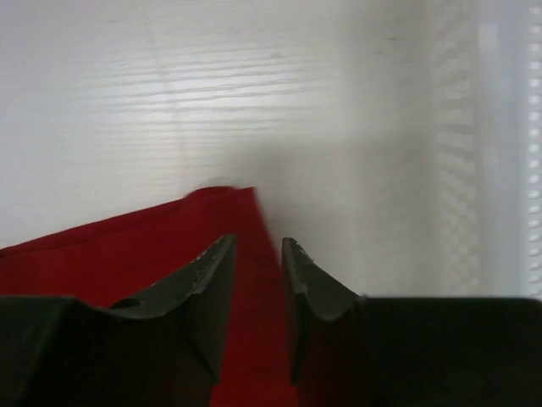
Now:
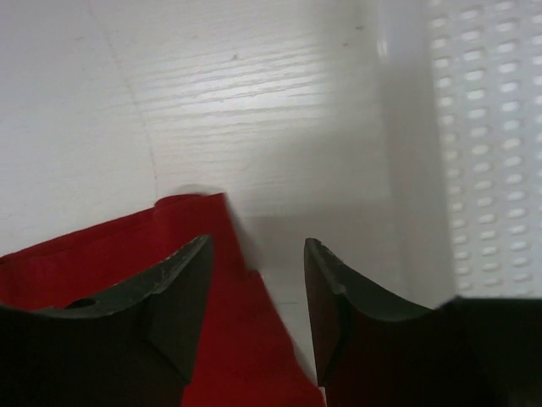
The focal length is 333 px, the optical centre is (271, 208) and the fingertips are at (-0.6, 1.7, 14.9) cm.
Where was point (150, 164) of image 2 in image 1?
[180, 154]
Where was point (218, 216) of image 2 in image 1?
[246, 210]
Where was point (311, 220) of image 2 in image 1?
[342, 217]
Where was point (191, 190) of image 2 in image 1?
[220, 182]
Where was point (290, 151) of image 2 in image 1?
[323, 149]
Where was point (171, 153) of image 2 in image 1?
[203, 145]
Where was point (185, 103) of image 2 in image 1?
[221, 96]
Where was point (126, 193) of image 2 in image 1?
[152, 184]
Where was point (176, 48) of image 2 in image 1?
[217, 41]
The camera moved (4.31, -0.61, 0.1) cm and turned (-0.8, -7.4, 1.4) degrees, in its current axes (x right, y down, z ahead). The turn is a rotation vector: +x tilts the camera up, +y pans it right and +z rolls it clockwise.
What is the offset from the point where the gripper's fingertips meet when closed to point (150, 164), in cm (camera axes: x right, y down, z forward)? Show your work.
Match in image 1: (180, 154)
Lens distortion: small
Corrected for the turn = (180, 154) rotated by (0.8, 7.4, -1.4) degrees = (223, 152)
Disparity in x = 223 - 150 = 73 px
Pixels from centre = 223 - 271 = -48 px
Depth = (focal length × move right - pixels from centre × move ahead) / disparity = (333 × 4.31 - (-48) × 0.1) / 73 = (1435.23 - (-4.8)) / 73 = 1440.03 / 73 = 19.7 cm
Right of the camera = (x - centre x) × depth / focal length = (150 - 271) × 19.7 / 333 = -7.2 cm
Down from the camera = (y - centre y) × depth / focal length = (164 - 208) × 19.7 / 333 = -2.6 cm
From the fingertips = (right, down, depth) - fingertips = (-7.2, -2.6, 19.7) - (-0.6, 1.7, 14.9) = (-6.6, -4.3, 4.8) cm
Between the fingers? no
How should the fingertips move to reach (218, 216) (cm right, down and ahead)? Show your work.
Match in image 1: (246, 210)
Lens distortion: small
Corrected for the turn = (246, 210) rotated by (0.8, 7.4, -1.4) degrees = (289, 205)
Disparity in x = 289 - 218 = 71 px
Pixels from centre = 289 - 271 = 18 px
Depth = (focal length × move right - pixels from centre × move ahead) / disparity = (333 × 4.31 - 18 × 0.1) / 71 = (1435.23 - 1.8) / 71 = 1433.43 / 71 = 20.2 cm
Right of the camera = (x - centre x) × depth / focal length = (218 - 271) × 20.2 / 333 = -3.2 cm
Down from the camera = (y - centre y) × depth / focal length = (216 - 208) × 20.2 / 333 = 0.5 cm
From the fingertips = (right, down, depth) - fingertips = (-3.2, 0.5, 20.2) - (-0.6, 1.7, 14.9) = (-2.6, -1.2, 5.3) cm
Between the fingers? no
